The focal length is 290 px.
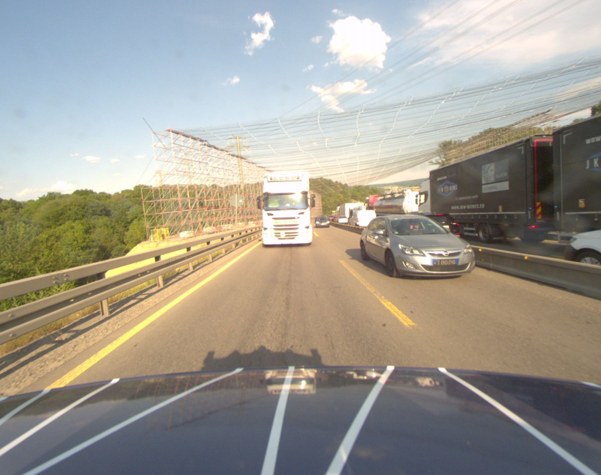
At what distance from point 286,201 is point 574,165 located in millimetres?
11515

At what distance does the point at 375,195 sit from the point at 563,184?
2652 centimetres

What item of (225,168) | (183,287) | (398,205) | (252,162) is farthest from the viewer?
(252,162)

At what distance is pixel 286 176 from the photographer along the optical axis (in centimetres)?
1674

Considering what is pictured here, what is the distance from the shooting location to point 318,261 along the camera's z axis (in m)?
10.4

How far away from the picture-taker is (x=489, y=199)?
41.4ft

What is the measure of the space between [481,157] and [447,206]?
3732mm

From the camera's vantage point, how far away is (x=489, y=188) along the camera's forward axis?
1268 centimetres

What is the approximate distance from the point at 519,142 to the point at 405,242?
7.13 m

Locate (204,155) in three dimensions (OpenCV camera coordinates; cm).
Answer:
(-1738, -1484, 5147)

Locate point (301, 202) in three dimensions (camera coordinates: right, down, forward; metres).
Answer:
(0.01, -2.08, 17.16)

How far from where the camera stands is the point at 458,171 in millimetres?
14664

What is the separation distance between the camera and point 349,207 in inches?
2357

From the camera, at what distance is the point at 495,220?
12.4 meters

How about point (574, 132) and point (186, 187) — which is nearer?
point (574, 132)

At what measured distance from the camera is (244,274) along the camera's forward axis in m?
8.56

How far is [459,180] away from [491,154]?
2806mm

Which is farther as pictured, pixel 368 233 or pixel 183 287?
pixel 368 233

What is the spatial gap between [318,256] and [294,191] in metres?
3.78

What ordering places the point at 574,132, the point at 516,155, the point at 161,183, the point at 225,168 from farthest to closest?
the point at 225,168, the point at 161,183, the point at 516,155, the point at 574,132

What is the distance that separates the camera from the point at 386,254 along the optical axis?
7.53m

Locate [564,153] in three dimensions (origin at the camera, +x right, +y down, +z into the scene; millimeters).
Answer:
(8112, -2610, 9154)

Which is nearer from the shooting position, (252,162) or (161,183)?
(161,183)
